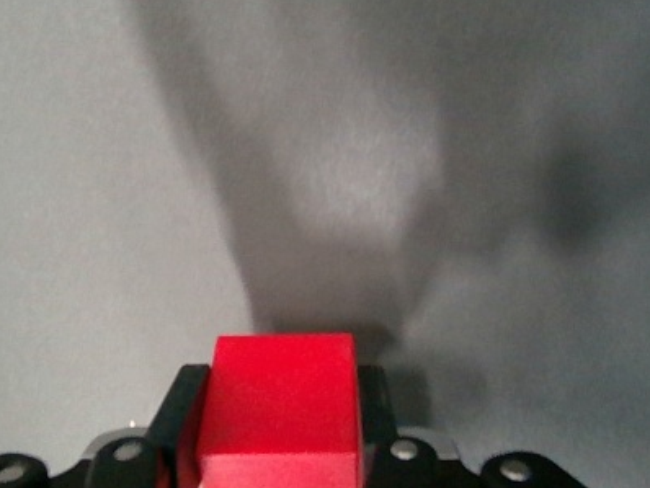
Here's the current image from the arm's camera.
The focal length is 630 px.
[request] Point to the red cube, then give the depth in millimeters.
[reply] column 280, row 431, 136 mm
